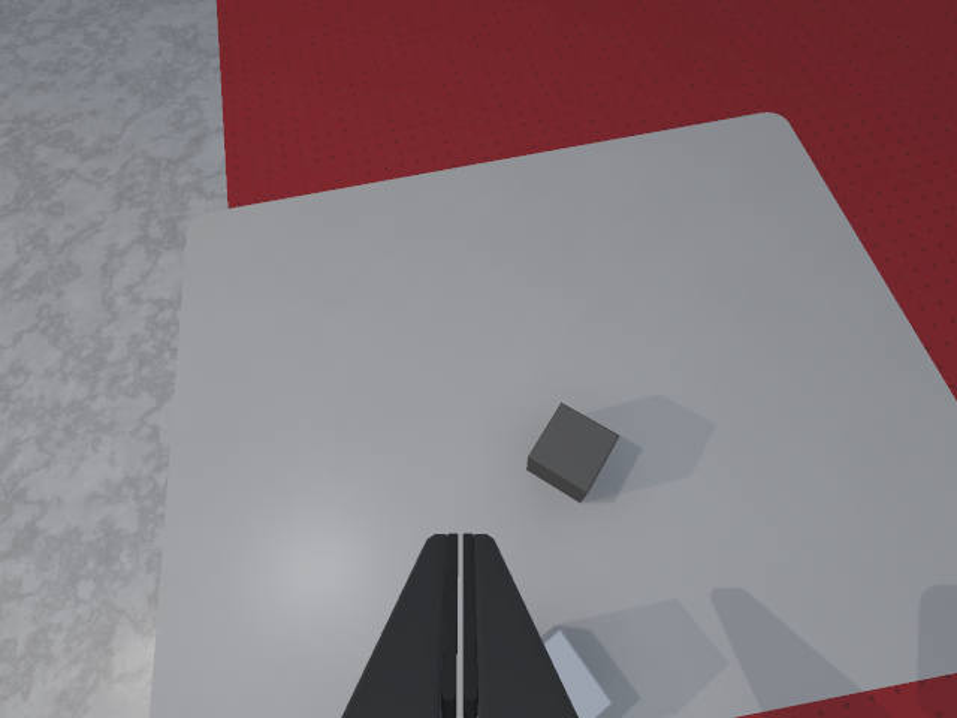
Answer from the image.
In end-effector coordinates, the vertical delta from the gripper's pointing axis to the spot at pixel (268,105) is 4.0 in up.
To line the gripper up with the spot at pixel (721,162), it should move 7.1 in right and 2.4 in up.
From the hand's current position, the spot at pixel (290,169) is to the left.
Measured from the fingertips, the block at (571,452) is 6.3 in away.
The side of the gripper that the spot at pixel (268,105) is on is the left.
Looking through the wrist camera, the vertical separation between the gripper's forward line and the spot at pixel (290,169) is 2.2 in up.
